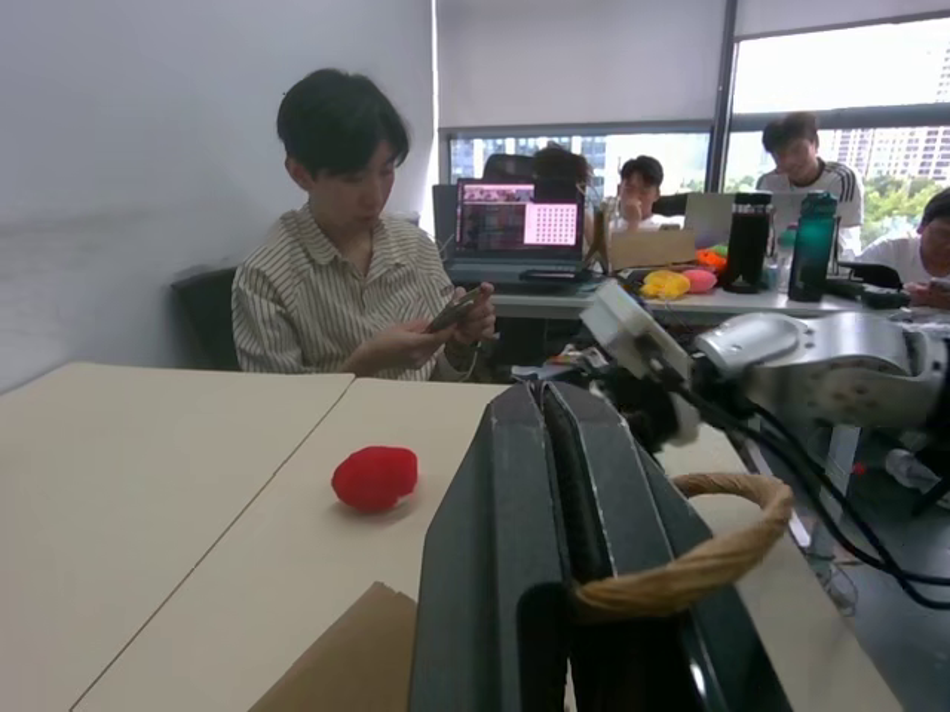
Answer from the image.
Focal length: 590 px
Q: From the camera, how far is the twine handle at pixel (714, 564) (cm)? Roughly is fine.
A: It's 6 cm away.
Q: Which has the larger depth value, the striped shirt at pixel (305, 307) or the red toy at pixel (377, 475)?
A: The striped shirt, by depth.
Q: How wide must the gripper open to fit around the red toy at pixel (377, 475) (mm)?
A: Close to 70 mm.
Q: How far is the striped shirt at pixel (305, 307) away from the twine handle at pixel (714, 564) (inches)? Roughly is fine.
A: Roughly 39 in.
